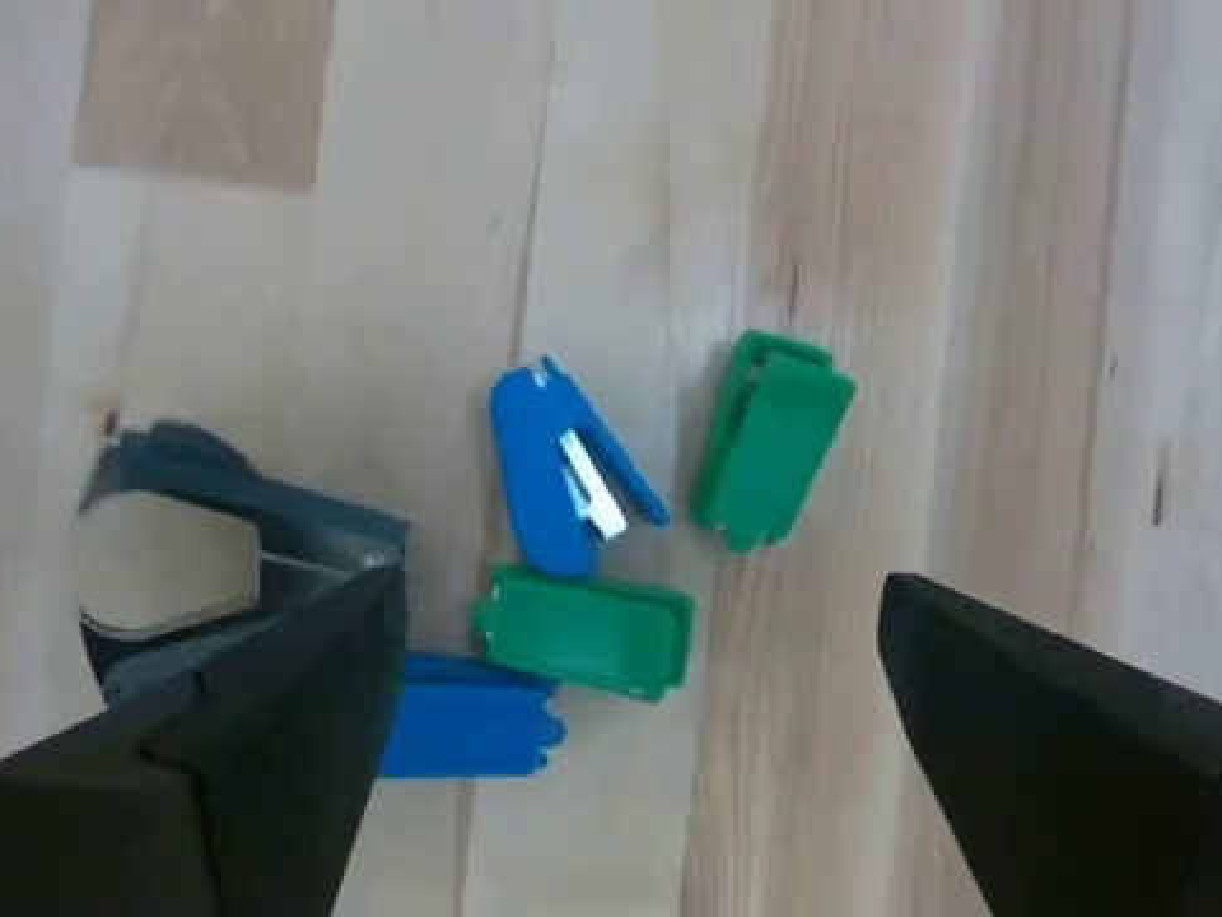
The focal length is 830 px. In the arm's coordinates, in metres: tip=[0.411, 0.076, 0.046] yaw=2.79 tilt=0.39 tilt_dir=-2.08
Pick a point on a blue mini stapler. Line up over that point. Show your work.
Blue mini stapler: at (553, 431)
Spot straight below the gripper: (613, 570)
Error right in the picture ≈ -0.011 m
Error up in the picture ≈ 0.025 m
Picture right, in the arm's axes = (cos(yaw), sin(yaw)) = (cos(2.79), sin(2.79)) = (-0.939, 0.344)
Picture up, in the arm's axes = (-sin(yaw), cos(yaw)) = (-0.344, -0.939)
Move = error right × picture right + error up × picture up = -0.011 × (-0.939, 0.344) + 0.025 × (-0.344, -0.939) = (0.002, -0.027) m
Goal = tip + move = (0.411, 0.076) + (0.002, -0.027) = (0.413, 0.049) m
Length of the move = √(0.002² + (-0.027)²) = 0.027 m
Already lined up (within 0.02 m)? 0.027 ≥ 0.02, so no
